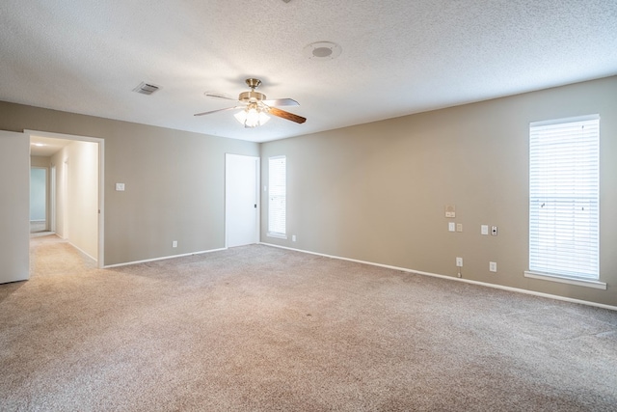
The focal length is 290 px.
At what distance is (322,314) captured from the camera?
10.2 ft

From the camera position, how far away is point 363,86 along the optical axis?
347 centimetres

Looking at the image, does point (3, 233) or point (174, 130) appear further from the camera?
point (174, 130)

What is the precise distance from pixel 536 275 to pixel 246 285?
3.74m

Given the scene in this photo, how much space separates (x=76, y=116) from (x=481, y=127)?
19.9ft

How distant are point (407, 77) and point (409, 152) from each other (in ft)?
5.53

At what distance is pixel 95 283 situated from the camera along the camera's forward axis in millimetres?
4117

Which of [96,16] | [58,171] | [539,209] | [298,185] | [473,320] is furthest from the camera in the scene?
[58,171]

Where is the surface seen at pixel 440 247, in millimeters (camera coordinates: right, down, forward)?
(1991, 627, 4426)

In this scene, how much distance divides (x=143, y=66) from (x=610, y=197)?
5.14 m

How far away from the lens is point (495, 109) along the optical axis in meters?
3.90

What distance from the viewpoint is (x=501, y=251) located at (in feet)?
12.8

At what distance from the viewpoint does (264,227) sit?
23.7 feet

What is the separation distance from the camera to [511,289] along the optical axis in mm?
3809

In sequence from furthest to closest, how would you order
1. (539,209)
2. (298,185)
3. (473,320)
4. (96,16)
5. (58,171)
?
(58,171) > (298,185) > (539,209) > (473,320) > (96,16)

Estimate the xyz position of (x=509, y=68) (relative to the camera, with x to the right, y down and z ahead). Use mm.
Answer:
(2064, -1406, 3004)

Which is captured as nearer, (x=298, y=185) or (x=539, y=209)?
(x=539, y=209)

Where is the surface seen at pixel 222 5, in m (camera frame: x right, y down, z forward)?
(-0.59, -1.37, 2.00)

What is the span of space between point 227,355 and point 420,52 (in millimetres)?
3075

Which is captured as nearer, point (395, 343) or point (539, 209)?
point (395, 343)

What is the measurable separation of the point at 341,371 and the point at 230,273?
2932 mm

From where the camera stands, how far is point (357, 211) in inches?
213

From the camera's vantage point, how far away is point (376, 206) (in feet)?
16.9
